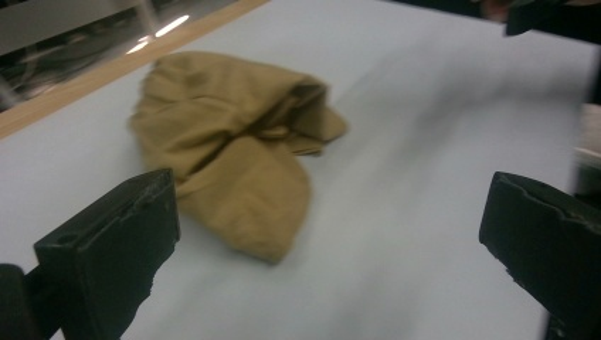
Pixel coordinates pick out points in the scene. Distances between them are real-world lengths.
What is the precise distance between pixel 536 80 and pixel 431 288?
0.321 metres

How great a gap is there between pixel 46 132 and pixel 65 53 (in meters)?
1.709

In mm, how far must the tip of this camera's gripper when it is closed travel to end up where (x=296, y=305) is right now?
125

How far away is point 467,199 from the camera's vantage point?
10.24 inches

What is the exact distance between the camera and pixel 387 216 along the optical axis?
25.0 centimetres

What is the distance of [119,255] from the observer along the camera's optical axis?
0.064 metres

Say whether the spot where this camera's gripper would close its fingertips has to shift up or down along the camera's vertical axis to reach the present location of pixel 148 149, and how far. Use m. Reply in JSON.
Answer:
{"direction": "up", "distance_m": 0.022}

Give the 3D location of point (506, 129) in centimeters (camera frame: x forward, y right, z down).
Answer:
(31.6, 21.3, -4.2)

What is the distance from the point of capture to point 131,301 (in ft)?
0.219

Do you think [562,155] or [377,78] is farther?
[377,78]

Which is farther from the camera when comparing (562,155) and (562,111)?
(562,111)

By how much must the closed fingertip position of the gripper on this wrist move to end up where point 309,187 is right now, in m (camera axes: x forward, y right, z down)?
(0.143, -0.002, 0.007)

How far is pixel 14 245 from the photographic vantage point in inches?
9.60

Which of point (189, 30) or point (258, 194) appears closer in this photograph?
point (258, 194)

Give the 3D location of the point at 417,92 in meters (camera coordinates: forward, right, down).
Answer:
(0.361, 0.137, -0.091)

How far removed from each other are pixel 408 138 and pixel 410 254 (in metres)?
0.129

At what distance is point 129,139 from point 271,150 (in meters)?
0.167

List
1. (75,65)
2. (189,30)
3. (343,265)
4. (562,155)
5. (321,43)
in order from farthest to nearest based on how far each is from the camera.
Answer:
1. (75,65)
2. (189,30)
3. (321,43)
4. (562,155)
5. (343,265)

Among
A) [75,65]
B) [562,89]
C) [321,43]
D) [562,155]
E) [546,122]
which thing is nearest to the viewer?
[562,155]

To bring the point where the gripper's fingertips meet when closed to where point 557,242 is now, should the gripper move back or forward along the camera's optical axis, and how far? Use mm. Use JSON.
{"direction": "back", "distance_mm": 47}

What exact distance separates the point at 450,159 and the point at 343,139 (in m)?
0.102

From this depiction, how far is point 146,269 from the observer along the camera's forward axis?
72 mm

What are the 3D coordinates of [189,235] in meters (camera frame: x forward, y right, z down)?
(0.241, -0.088, 0.052)

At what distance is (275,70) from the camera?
252mm

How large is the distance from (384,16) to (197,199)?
45.1cm

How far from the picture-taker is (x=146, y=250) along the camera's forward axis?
0.237ft

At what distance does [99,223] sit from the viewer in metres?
0.060
